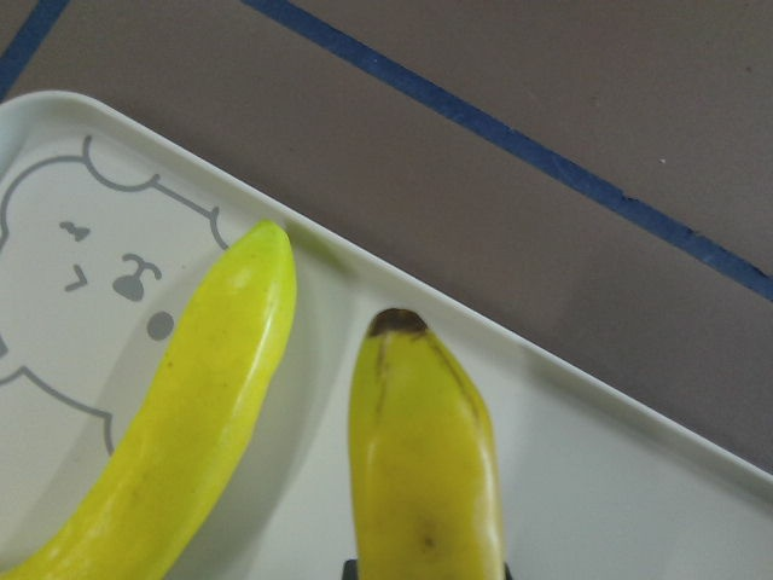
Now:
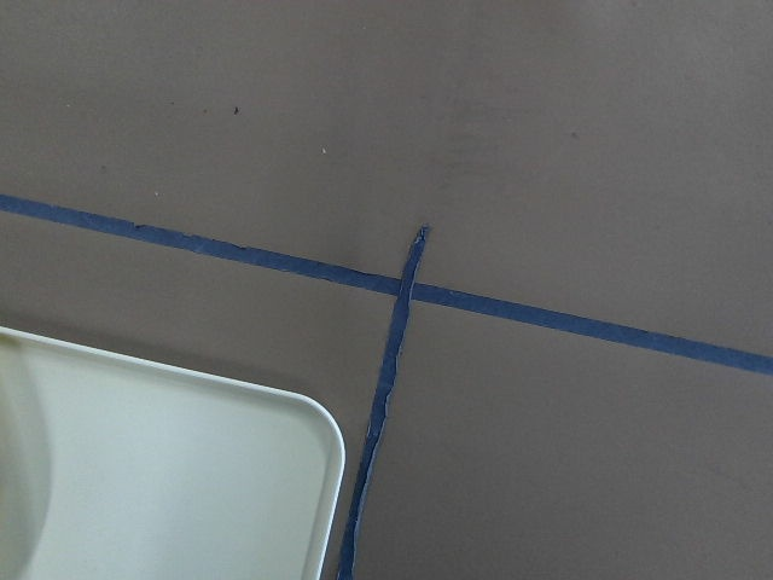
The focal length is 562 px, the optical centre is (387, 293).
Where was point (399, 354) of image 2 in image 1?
out of view
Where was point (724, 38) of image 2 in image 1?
out of view
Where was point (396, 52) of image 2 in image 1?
out of view
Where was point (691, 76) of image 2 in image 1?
out of view
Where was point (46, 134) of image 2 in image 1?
[525, 23]
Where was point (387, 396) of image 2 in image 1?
out of view
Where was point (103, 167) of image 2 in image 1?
[598, 98]
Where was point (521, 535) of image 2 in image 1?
out of view
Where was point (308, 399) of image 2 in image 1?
out of view
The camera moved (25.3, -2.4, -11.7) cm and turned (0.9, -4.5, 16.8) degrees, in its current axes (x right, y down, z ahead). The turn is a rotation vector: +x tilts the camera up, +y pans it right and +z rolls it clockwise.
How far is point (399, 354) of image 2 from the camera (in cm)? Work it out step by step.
Same point in image 1: out of view, so can't triangulate
Depth by eye ≈ 32.3 cm
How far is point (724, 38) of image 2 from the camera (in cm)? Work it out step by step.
Same point in image 1: out of view, so can't triangulate
Depth by eye ≈ 33.6 cm
